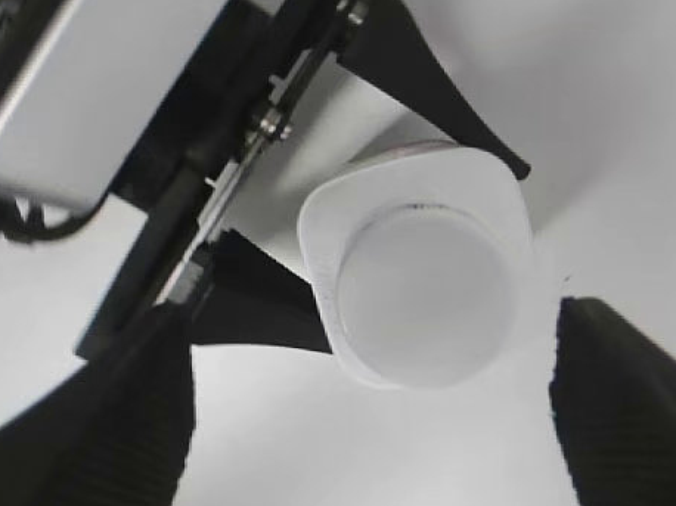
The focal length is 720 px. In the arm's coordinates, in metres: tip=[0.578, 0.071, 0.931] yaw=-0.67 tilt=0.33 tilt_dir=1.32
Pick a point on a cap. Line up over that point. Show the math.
Cap: pixel (424, 294)
Going straight down, the gripper lands at: (395, 304)
Error right in the image ≈ 0.007 m
Error up in the image ≈ 0.003 m
Image right, in the arm's axes = (cos(yaw), sin(yaw)) = (cos(-0.67), sin(-0.67)) = (0.784, -0.621)
Image up, in the arm's axes = (-sin(yaw), cos(yaw)) = (0.621, 0.784)
Move = error right * image right + error up * image up = 0.007 * (0.784, -0.621) + 0.003 * (0.621, 0.784) = (0.007, -0.002) m
Goal = tip + move = (0.578, 0.071) + (0.007, -0.002) = (0.585, 0.069) m
Length of the move = sqrt(0.007^2 + (-0.002)^2) = 0.007 m
Already lined up (within 0.02 m)? 0.007 < 0.02, so yes
